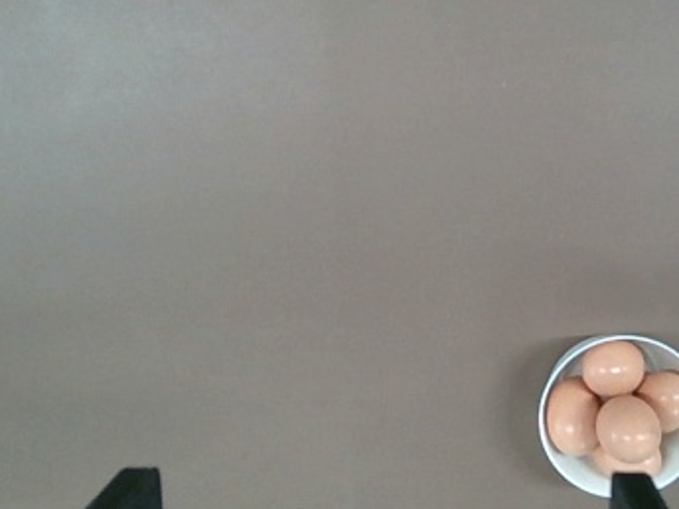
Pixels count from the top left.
Operator: Work out how far pixel [34, 423] is from the camera's viewpoint.
Robot: 0.623 m
Operator: Find the distance between pixel [150, 496] and the camera.
Robot: 0.154 m
Operator: Estimate how far from the lens pixel [271, 277] is.
Robot: 0.576 m
